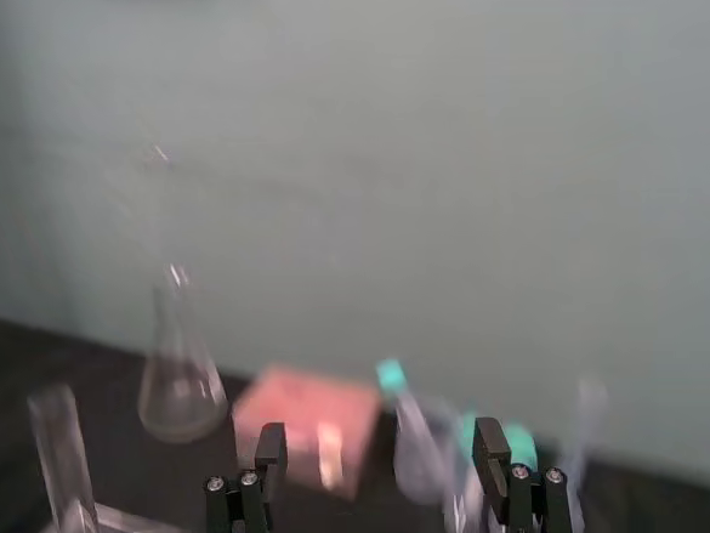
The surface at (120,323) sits 97.6 centimeters from the camera.
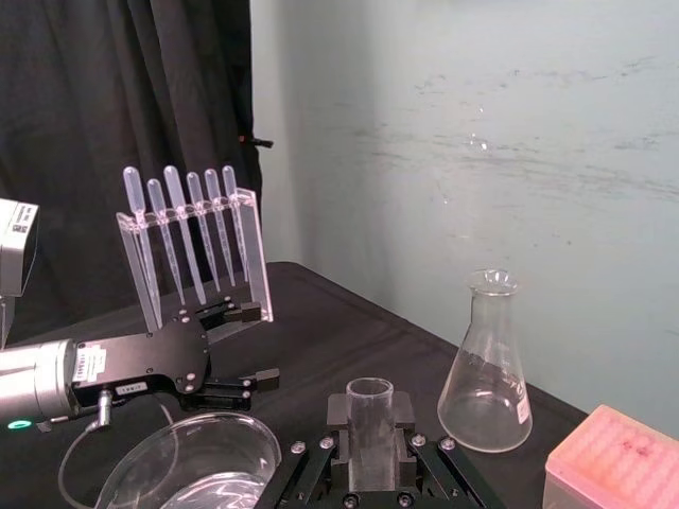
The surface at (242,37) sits 103.7 centimeters from the camera.
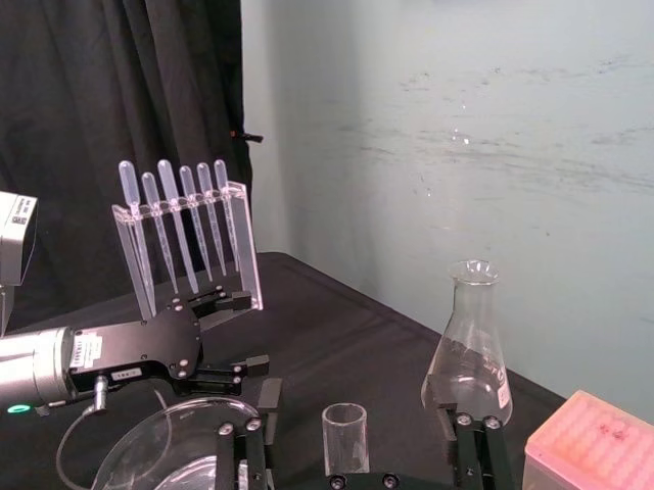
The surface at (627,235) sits 55.2 centimeters from the camera.
